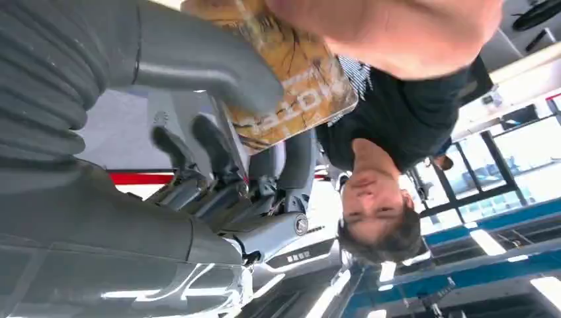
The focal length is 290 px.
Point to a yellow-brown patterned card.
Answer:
(290, 80)

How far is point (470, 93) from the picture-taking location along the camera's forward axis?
951 mm

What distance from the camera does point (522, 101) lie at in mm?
2308
